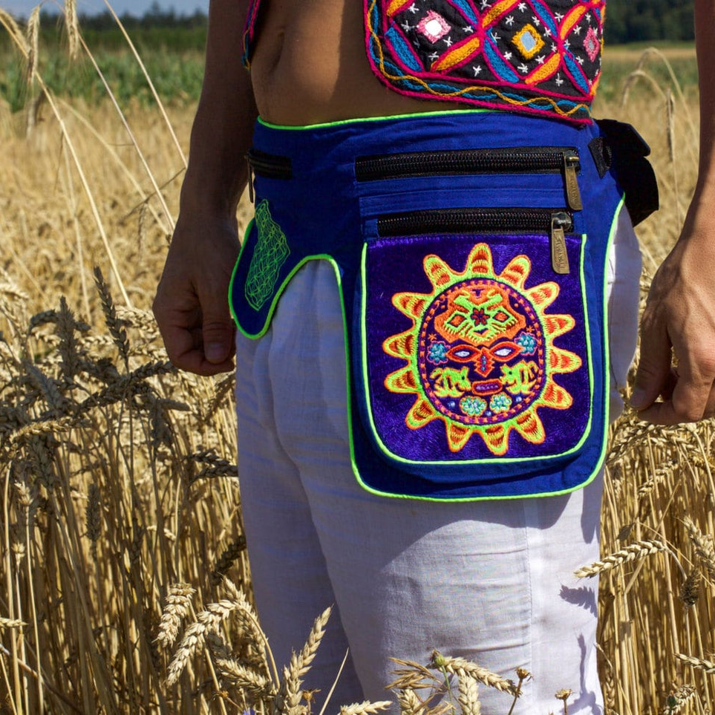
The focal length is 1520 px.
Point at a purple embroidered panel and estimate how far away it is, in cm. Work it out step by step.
Location: (474, 349)
Opposite edges: (373, 242), (571, 448)
Size in pixels = sqrt((571 - 373)^2 + (448 - 242)^2) = 286 px
Physical size: about 22.2 cm
Depth = focal length * physical size / size in pixels = 1520 * 22.2 / 286 = 118.0 cm
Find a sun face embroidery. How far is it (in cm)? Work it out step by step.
Location: (482, 351)
Opposite edges: (471, 250), (501, 454)
Size in pixels = sqrt((501 - 471)^2 + (454 - 250)^2) = 206 px
Physical size: about 16.1 cm
Depth = focal length * physical size / size in pixels = 1520 * 16.1 / 206 = 118.8 cm
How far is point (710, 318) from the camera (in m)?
1.18
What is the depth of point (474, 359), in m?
1.19
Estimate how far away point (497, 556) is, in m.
1.19
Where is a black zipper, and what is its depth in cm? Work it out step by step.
Location: (477, 165)
Opposite edges: (354, 163), (580, 165)
Size in pixels = sqrt((580 - 354)^2 + (165 - 163)^2) = 226 px
Physical size: about 17.6 cm
Depth = focal length * physical size / size in pixels = 1520 * 17.6 / 226 = 118.4 cm
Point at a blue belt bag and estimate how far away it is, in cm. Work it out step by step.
Location: (452, 288)
Opposite edges: (356, 120), (565, 491)
Size in pixels = sqrt((565 - 356)^2 + (491 - 120)^2) = 426 px
Physical size: about 33.2 cm
Depth = focal length * physical size / size in pixels = 1520 * 33.2 / 426 = 118.5 cm
